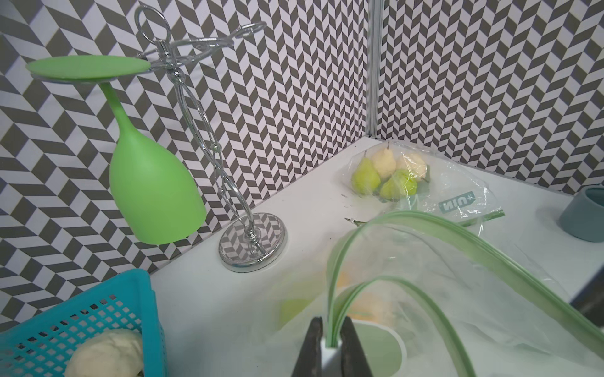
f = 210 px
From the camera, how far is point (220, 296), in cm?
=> Maybe 37.7 centimetres.
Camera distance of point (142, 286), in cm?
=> The camera is 30.3 centimetres from point (142, 286).
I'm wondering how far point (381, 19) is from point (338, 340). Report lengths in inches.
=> I'd say 30.1 inches.
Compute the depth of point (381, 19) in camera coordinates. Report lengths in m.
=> Maybe 0.604 metres.
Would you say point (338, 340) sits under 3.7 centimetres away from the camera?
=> No
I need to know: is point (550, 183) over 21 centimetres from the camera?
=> Yes
